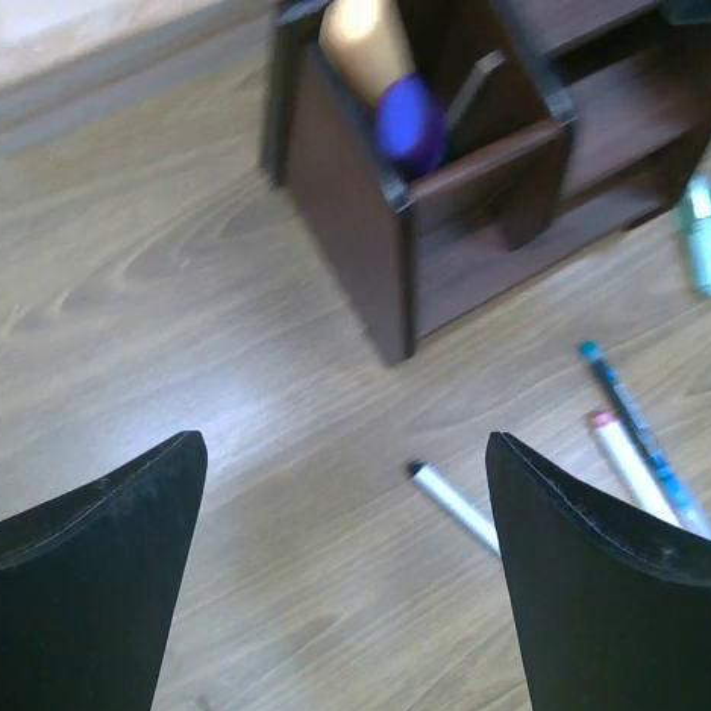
the purple highlighter at [411, 122] left-right relation to gripper: Right
the dark brown organizer at [397, 238] horizontal side vs hand: Right
claw tip to the beige eraser block at [363, 38] distance: 13.5 centimeters
